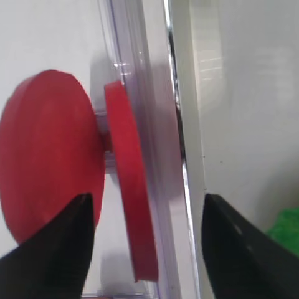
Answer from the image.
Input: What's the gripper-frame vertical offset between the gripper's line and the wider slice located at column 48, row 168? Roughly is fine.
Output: Up by 2 centimeters.
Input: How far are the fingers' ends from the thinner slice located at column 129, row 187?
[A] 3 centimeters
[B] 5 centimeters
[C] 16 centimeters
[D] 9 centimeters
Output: A
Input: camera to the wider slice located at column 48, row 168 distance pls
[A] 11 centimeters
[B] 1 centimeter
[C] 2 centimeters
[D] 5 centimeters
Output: A
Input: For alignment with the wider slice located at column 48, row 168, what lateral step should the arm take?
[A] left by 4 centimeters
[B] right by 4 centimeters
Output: A
